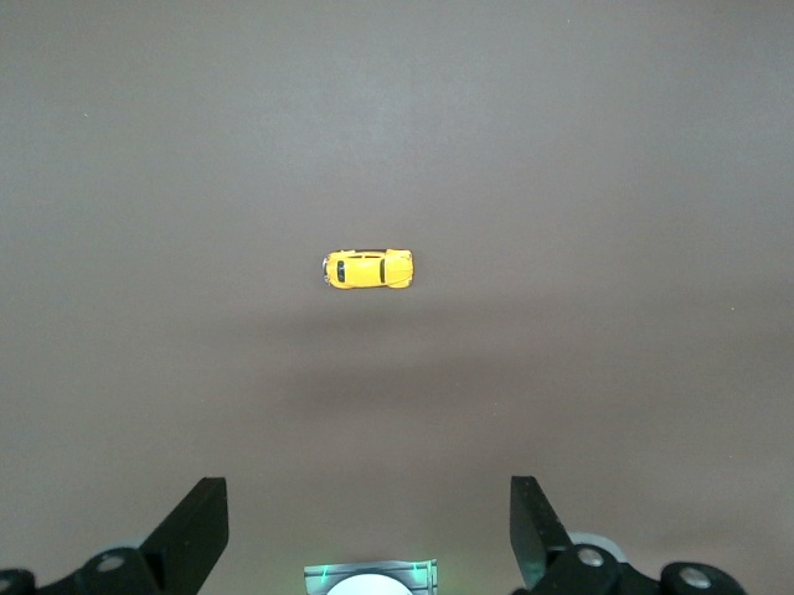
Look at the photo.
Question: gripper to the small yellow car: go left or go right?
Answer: left

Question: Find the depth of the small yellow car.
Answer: 22.6 inches

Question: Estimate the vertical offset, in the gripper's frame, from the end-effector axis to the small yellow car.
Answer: up 2.6 inches

